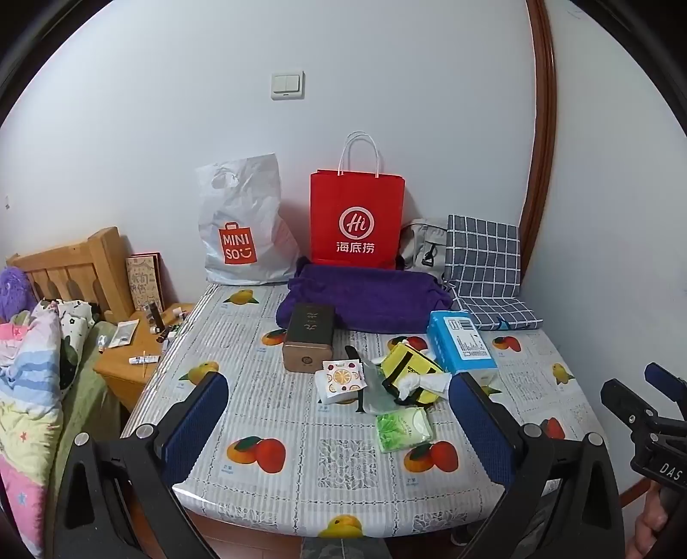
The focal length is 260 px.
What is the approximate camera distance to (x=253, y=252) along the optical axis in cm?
58.2

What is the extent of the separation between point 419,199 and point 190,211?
2.327 ft

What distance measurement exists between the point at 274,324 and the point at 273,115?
554 mm

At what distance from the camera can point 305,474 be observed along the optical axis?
290 mm

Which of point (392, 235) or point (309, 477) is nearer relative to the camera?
point (309, 477)

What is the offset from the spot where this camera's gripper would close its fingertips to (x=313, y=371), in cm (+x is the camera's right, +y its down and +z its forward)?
(-4.3, 8.8, 30.9)

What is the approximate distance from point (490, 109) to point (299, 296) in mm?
792

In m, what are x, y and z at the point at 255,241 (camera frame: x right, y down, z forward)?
(-0.188, -0.131, 0.564)

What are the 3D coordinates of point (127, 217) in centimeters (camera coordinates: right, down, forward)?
(-76.0, -29.4, 68.9)

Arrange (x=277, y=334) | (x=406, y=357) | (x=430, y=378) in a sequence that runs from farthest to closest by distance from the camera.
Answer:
1. (x=277, y=334)
2. (x=406, y=357)
3. (x=430, y=378)

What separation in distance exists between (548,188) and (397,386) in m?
0.82

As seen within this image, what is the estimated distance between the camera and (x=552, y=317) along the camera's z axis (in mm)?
642

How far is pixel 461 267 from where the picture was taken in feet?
2.05

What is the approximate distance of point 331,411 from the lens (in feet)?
1.24

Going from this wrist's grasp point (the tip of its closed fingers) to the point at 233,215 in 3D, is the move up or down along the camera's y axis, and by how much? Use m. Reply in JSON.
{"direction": "up", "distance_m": 0.218}

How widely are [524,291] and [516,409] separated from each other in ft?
1.97

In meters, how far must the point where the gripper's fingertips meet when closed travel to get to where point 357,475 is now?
0.26

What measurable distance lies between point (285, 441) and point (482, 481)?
294mm

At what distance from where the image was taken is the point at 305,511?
0.809ft

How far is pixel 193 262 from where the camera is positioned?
0.80 m

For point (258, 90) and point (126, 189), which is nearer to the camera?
point (258, 90)

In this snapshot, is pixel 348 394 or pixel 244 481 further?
pixel 348 394

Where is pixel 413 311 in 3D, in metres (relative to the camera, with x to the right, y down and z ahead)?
(0.173, 0.029, 0.598)

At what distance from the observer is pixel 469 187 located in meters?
0.70

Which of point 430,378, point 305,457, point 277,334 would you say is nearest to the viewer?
point 305,457

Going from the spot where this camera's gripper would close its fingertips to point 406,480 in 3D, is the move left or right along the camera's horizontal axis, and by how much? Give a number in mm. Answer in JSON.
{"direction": "right", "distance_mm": 91}

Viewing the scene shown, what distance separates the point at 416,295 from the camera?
2.132 feet
